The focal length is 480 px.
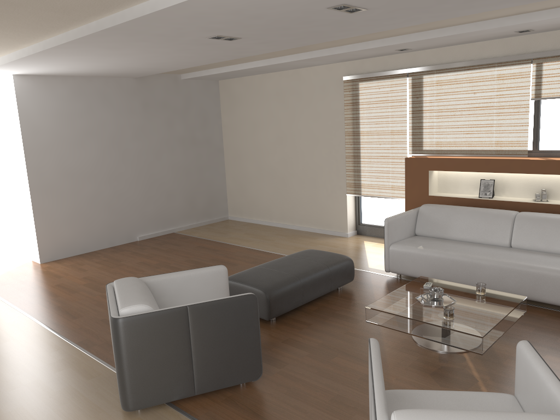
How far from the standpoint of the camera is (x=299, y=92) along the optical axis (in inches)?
291

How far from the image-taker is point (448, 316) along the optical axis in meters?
3.44

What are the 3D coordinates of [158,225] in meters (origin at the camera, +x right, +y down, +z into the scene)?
(-1.99, 0.25, 7.95)

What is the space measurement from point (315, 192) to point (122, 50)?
3.68 m

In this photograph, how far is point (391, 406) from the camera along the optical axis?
91.4 inches

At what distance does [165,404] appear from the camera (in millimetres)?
3115

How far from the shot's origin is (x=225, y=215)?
8973mm

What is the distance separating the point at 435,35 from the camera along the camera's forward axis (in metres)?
5.00

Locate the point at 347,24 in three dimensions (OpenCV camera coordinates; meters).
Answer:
(0.56, -1.54, 4.03)

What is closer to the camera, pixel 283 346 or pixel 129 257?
pixel 283 346

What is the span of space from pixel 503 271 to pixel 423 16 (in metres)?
2.36

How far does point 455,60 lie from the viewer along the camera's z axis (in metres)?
5.70

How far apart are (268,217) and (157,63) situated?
3.34 m

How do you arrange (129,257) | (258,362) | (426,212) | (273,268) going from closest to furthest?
(258,362), (273,268), (426,212), (129,257)

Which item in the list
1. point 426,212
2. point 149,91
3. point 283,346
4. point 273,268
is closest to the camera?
point 283,346

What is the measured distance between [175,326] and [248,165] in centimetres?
567

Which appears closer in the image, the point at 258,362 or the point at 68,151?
the point at 258,362

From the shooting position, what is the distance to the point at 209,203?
8.68m

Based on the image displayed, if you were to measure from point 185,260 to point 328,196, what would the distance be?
7.69ft

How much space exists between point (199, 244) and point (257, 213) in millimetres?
1530

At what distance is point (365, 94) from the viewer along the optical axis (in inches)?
259

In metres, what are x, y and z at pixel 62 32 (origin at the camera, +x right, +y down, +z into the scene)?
(-1.87, -1.52, 4.16)

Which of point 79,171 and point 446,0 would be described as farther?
point 79,171
